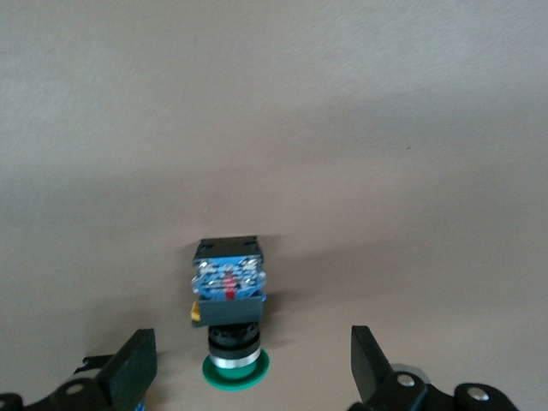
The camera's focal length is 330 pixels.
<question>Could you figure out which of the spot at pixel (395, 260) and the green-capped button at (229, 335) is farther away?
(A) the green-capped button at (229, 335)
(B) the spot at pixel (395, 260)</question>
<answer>(B) the spot at pixel (395, 260)</answer>
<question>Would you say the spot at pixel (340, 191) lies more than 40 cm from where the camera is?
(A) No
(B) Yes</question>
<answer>(A) No</answer>
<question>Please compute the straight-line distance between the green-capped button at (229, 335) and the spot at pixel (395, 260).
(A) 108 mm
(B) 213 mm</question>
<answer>(A) 108 mm</answer>
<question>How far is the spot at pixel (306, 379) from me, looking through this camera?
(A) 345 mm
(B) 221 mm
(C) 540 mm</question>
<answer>(B) 221 mm</answer>
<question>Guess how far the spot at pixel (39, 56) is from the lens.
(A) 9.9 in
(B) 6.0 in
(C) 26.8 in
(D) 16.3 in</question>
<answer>(B) 6.0 in</answer>
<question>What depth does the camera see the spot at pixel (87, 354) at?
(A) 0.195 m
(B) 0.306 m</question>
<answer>(A) 0.195 m</answer>
